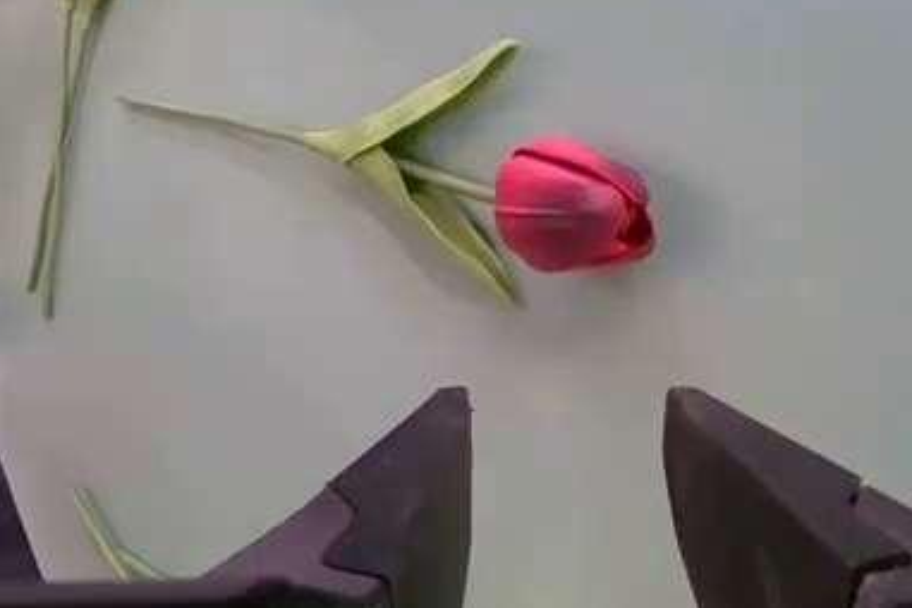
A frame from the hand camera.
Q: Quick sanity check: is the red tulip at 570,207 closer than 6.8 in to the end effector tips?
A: yes
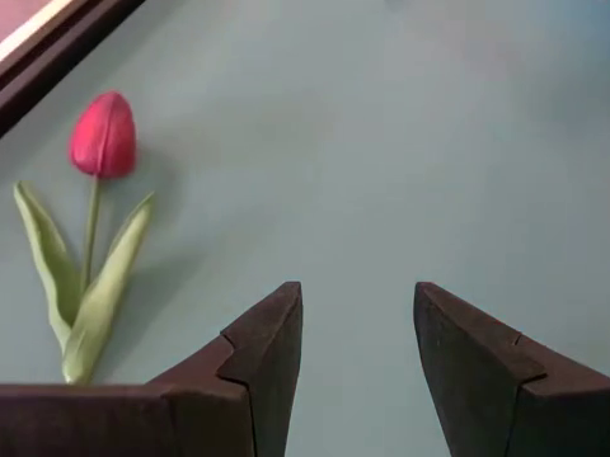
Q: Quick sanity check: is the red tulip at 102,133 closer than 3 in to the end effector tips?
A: no
